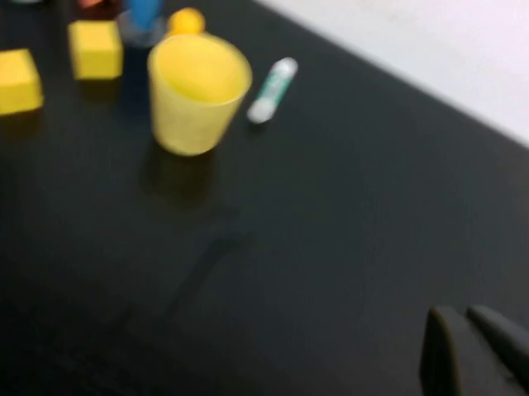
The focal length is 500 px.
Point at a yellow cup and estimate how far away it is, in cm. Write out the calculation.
Location: (201, 74)
Opposite edges: (197, 35), (206, 151)
Size in pixels = √((206 - 197)² + (151 - 35)²) = 116 px
True size ≈ 10.2 cm
Distance = focal length · true size / size in pixels = 500 · 10.2 / 116 = 44.0 cm
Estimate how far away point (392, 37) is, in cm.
60.6
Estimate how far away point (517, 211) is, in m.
0.56
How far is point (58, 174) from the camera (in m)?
0.41
